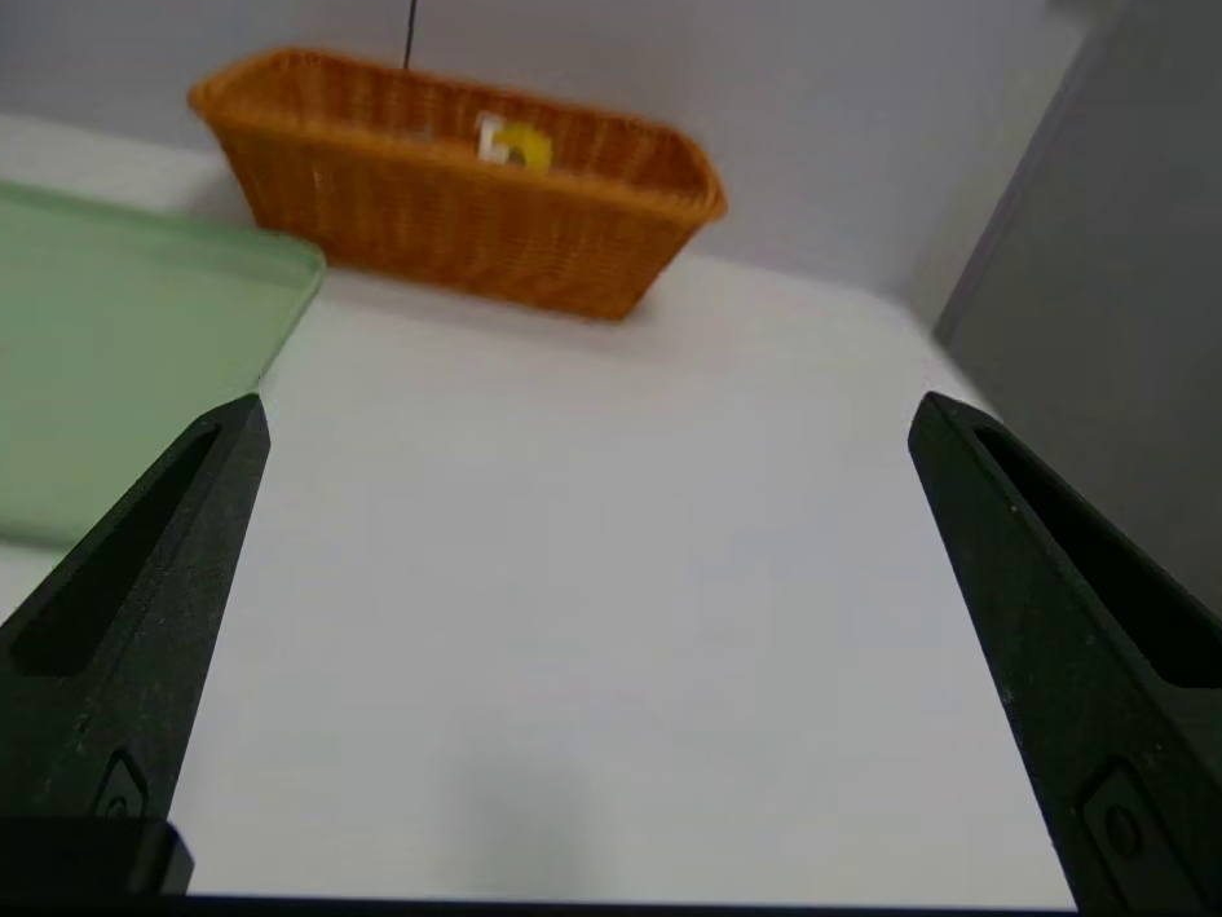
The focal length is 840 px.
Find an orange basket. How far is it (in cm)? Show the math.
Position in the image: (366, 210)
Endpoints: (212, 130), (691, 235)
Span in pixels = sqrt((691 - 212)^2 + (235 - 130)^2) = 490 px
True span ≈ 25.1 cm
Distance from the camera = focal length * true span / span in pixels = 840 * 25.1 / 490 = 43.0 cm
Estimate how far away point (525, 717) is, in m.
0.258
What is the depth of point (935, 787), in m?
0.269
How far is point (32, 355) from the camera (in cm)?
35.8
